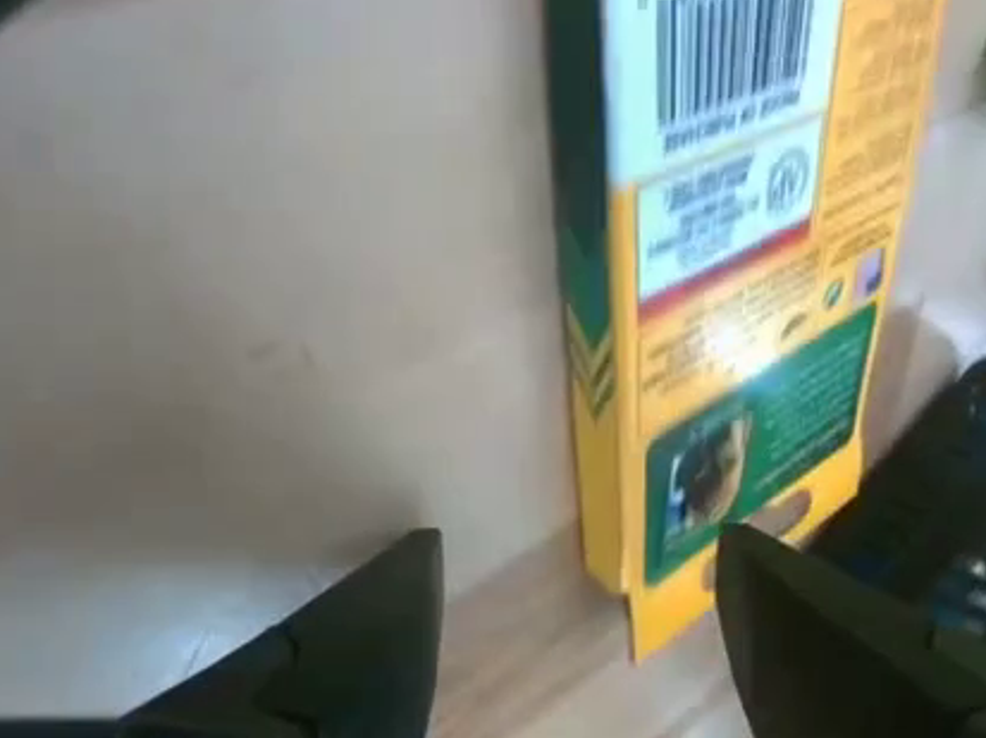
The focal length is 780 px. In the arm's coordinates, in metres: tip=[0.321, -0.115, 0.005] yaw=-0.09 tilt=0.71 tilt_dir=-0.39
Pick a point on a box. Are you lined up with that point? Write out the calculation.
Box: pixel (719, 340)
Where the gripper would land if lowered vertically: (501, 488)
Gap right in the picture ≈ 0.033 m
Gap up in the picture ≈ 0.021 m
Picture right, in the arm's axes = (cos(yaw), sin(yaw)) = (cos(-0.09), sin(-0.09)) = (0.996, -0.090)
Picture up, in the arm's axes = (-sin(yaw), cos(yaw)) = (0.090, 0.996)
Move = gap right × picture right + gap up × picture up = 0.033 × (0.996, -0.090) + 0.021 × (0.090, 0.996) = (0.035, 0.018) m
Goal = tip + move = (0.321, -0.115) + (0.035, 0.018) = (0.356, -0.097) m
Distance to move = √(0.035² + 0.018²) = 0.039 m
Lined up (within 0.02 m)? 0.039 ≥ 0.02, so no
